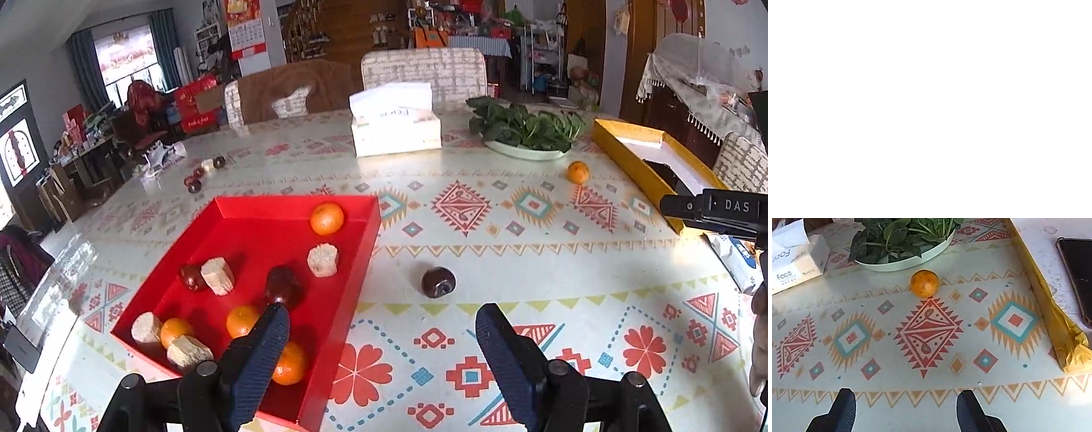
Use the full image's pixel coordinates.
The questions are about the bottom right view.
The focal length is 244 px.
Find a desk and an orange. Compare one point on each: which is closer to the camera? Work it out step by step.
Desk: at (869, 311), depth ≈ 30.9 cm
Orange: at (924, 283), depth ≈ 27.1 cm
Comparison: 27.1 < 30.9
Closer to the camera: orange
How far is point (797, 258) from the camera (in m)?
0.390
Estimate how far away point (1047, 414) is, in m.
0.161
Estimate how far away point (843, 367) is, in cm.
25.9
